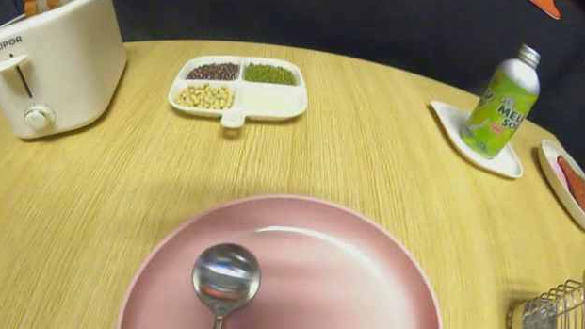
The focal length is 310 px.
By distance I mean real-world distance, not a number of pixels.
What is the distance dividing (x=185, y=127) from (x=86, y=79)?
0.121 metres

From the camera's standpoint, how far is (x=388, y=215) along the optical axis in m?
0.258

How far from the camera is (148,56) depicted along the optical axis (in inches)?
17.52

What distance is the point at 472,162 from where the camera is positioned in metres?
0.349

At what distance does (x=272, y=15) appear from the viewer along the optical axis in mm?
561

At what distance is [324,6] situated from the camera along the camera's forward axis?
0.529 metres

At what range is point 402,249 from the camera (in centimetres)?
20.0

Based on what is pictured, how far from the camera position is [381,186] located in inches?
11.19

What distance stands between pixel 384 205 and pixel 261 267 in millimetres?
132

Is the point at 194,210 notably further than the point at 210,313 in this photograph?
Yes

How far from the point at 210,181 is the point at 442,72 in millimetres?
581

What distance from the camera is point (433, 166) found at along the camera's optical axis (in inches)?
12.76

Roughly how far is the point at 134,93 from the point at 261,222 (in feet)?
0.881

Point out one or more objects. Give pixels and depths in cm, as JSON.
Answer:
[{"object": "pink plate", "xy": [350, 301], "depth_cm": 18.6}]

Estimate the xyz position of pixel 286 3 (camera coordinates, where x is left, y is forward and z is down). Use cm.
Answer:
(-1.4, 53.5, -36.9)

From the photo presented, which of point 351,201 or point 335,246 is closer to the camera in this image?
point 335,246

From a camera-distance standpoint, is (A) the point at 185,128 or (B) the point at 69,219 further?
(A) the point at 185,128

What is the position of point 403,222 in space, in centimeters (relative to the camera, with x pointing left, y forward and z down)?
(-9.9, 25.6, 5.2)
